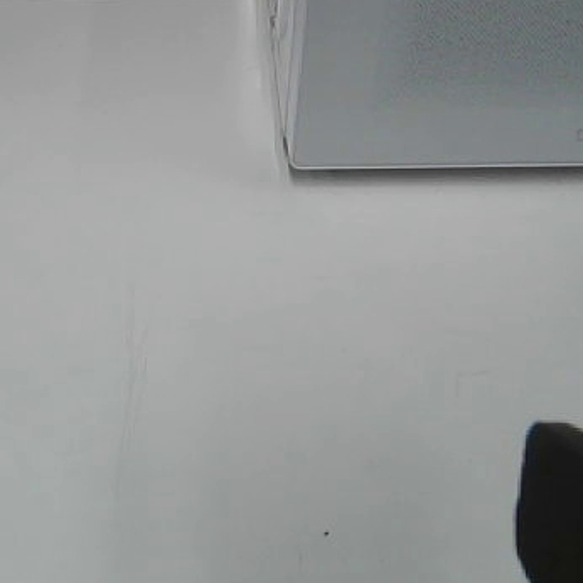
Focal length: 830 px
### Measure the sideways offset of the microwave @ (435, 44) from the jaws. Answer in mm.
right 137 millimeters

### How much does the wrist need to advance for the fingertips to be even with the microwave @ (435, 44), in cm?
38.0 centimeters

